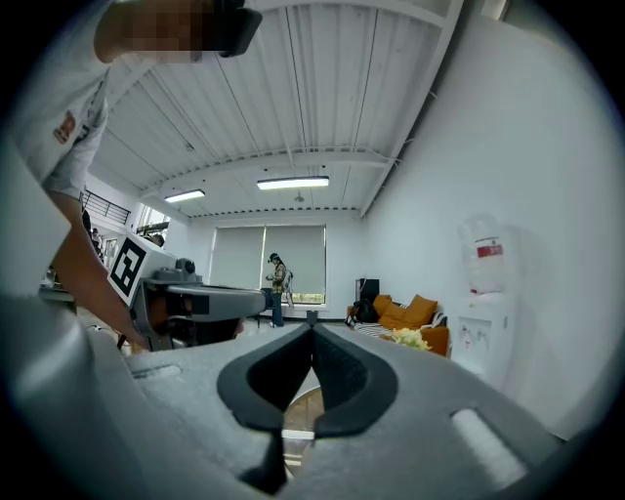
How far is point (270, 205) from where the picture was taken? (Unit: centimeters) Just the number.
371.8
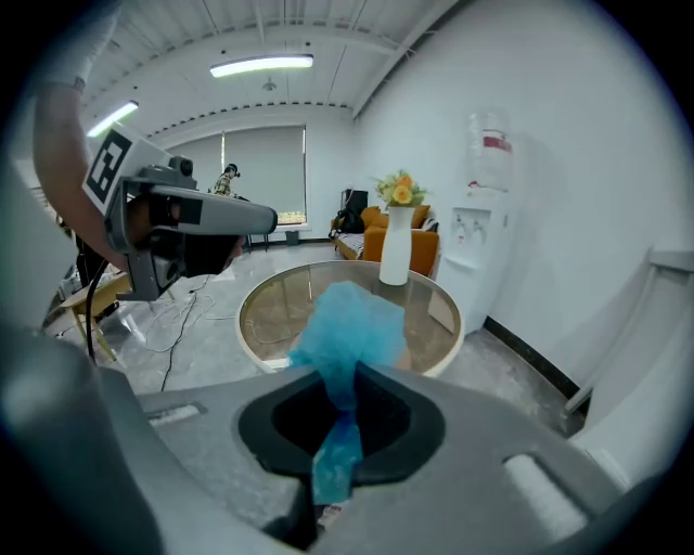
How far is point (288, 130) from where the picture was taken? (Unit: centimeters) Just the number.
258.3
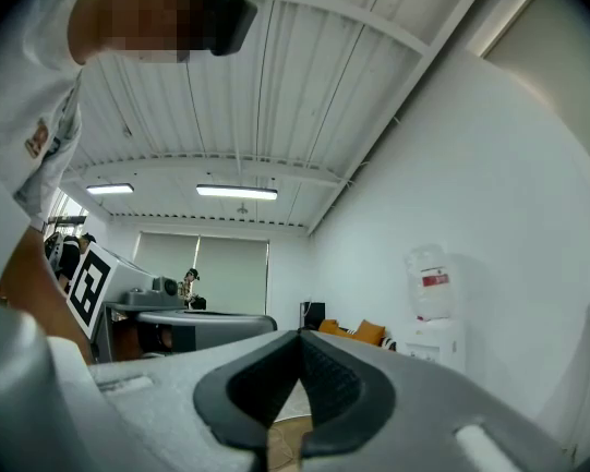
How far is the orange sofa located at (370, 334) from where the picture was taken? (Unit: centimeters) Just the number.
140.1
